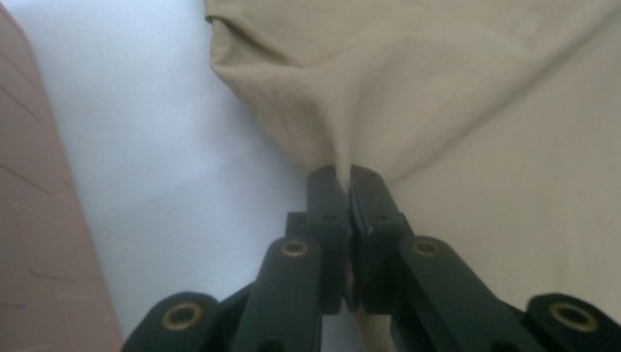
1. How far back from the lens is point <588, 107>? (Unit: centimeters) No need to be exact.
17 cm
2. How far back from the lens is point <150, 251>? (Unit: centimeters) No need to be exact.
14 cm
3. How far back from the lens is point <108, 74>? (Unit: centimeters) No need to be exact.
16 cm
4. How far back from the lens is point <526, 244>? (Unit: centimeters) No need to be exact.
14 cm
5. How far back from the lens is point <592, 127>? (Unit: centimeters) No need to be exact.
17 cm
